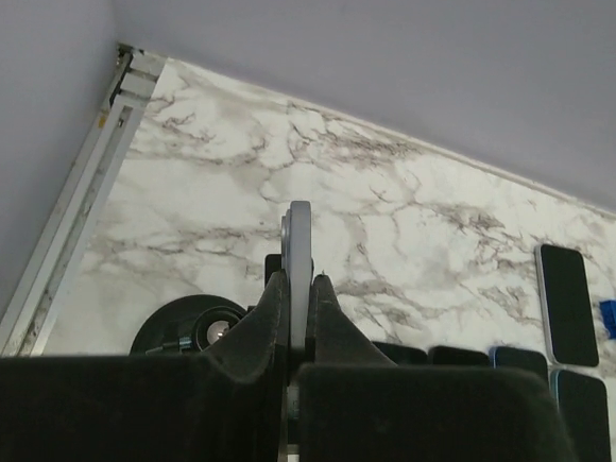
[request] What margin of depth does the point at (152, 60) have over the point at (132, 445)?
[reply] 434 mm
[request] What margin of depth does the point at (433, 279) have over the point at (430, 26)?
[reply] 72 mm
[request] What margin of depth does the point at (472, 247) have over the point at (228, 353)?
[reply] 404 mm
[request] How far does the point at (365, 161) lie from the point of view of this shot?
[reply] 483 mm
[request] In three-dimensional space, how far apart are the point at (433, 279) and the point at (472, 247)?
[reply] 72 mm
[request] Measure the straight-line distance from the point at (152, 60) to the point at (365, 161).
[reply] 264 mm
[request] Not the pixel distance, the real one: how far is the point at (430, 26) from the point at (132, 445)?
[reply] 427 mm
